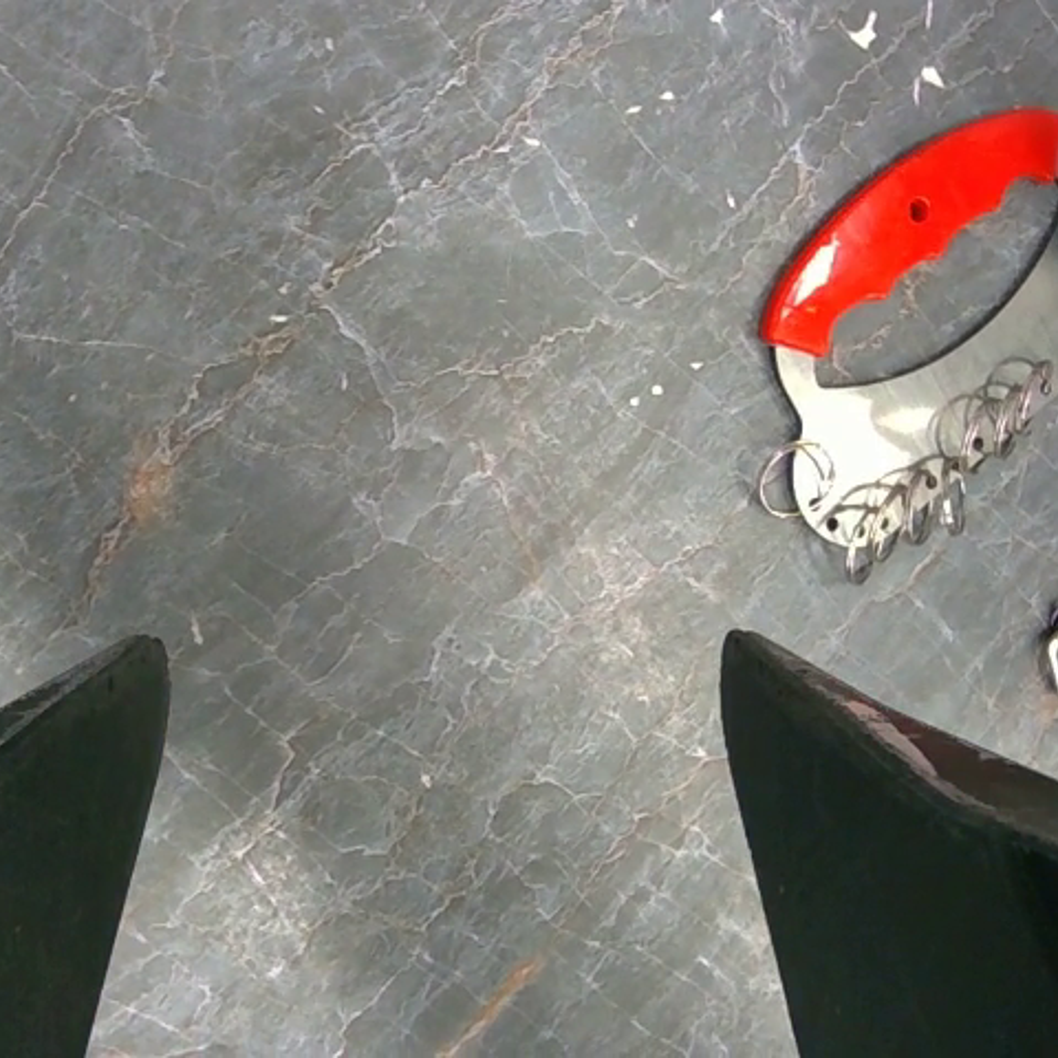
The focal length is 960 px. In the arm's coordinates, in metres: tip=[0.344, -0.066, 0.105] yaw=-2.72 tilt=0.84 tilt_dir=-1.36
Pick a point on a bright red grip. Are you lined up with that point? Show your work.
Bright red grip: pixel (893, 225)
Where the gripper would land if lowered straight down: (355, 581)
Gap right in the image ~ 0.153 m
Gap up in the image ~ 0.096 m
Image right, in the arm's axes = (cos(yaw), sin(yaw)) = (cos(-2.72), sin(-2.72)) = (-0.912, -0.409)
Image up, in the arm's axes = (-sin(yaw), cos(yaw)) = (0.409, -0.912)
Move = gap right * image right + gap up * image up = 0.153 * (-0.912, -0.409) + 0.096 * (0.409, -0.912) = (-0.100, -0.150) m
Goal = tip + move = (0.344, -0.066) + (-0.100, -0.150) = (0.244, -0.216) m
Distance to move = sqrt((-0.100)**2 + (-0.150)**2) = 0.180 m
Lined up (within 0.02 m)? 0.180 >= 0.02, so no
